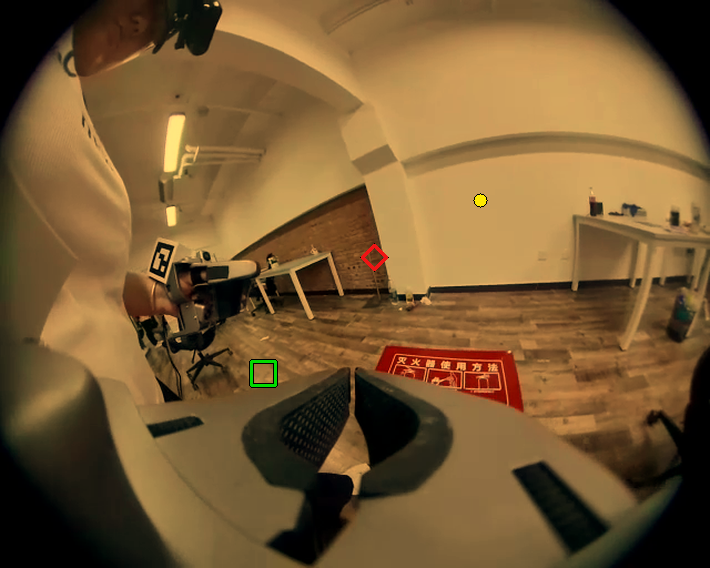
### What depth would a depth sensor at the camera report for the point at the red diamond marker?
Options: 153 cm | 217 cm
217 cm

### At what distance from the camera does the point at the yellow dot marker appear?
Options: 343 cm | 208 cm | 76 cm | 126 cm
126 cm

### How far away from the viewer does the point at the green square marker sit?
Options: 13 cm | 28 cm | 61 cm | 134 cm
134 cm

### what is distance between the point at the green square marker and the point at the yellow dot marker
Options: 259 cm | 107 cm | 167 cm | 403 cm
259 cm

